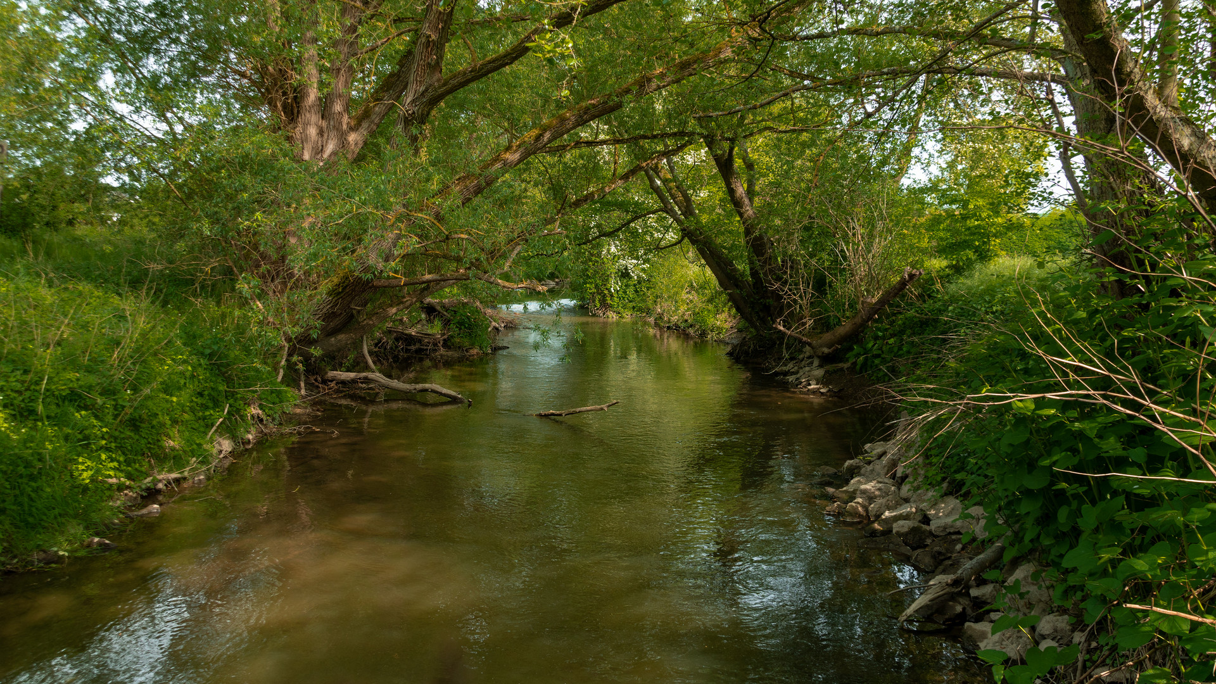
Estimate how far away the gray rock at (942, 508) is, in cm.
647.7
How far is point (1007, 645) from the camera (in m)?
4.28
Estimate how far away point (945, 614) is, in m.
5.02
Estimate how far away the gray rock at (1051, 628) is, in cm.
402.7
